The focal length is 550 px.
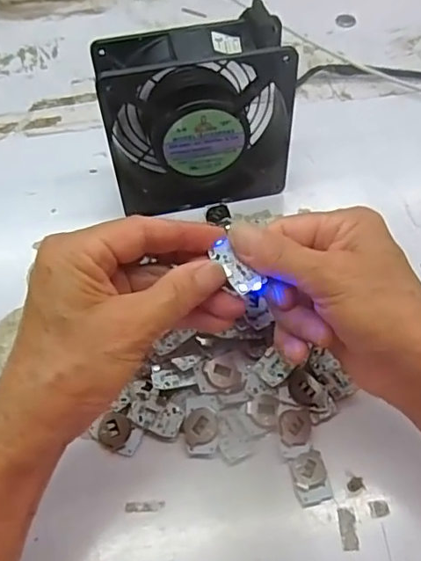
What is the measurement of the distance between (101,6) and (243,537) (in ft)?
1.749

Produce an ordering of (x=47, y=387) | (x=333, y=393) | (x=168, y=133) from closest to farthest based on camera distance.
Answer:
(x=47, y=387), (x=333, y=393), (x=168, y=133)

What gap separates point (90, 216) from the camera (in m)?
0.400

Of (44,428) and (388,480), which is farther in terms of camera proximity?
(388,480)

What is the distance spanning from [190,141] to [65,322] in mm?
169

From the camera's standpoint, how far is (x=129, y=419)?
1.002ft

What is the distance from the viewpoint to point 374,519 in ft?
0.911

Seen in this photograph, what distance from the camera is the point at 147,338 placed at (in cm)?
23.6

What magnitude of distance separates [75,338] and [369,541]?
0.176 m

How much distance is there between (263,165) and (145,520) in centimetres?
24.0

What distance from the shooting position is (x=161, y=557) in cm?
27.0

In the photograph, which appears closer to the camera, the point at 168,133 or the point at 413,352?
the point at 413,352

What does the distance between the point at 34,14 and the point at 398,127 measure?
0.397 metres

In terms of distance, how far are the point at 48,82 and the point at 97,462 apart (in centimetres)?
35.9

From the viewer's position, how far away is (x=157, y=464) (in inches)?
11.62

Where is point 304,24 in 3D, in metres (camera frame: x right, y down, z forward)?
(0.095, -0.258, 0.539)

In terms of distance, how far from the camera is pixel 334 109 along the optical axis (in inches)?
18.07

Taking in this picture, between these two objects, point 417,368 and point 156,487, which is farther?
point 156,487

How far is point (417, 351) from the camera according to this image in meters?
0.232

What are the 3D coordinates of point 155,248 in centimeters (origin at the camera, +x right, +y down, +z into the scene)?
(-2.6, -1.5, 25.5)

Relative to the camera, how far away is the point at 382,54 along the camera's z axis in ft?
1.669

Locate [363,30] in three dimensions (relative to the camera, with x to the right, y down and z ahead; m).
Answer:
(0.152, -0.248, 0.532)

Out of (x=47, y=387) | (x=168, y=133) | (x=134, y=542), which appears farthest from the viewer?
(x=168, y=133)
